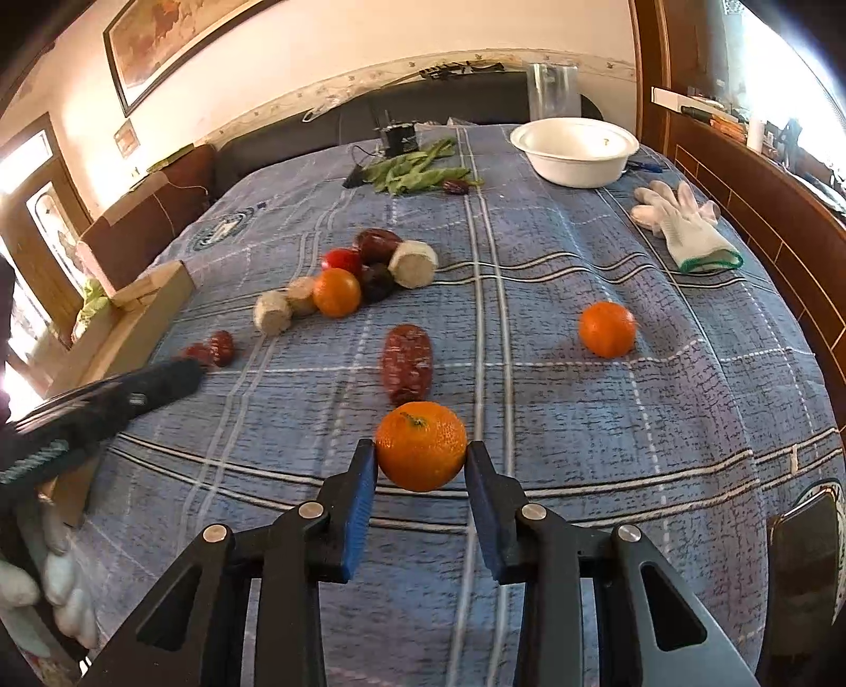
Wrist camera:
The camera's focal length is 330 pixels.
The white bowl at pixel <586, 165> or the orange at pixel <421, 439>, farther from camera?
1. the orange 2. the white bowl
2

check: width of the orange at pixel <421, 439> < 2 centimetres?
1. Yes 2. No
2

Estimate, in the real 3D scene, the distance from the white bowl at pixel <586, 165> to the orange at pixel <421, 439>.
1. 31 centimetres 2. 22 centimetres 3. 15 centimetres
1

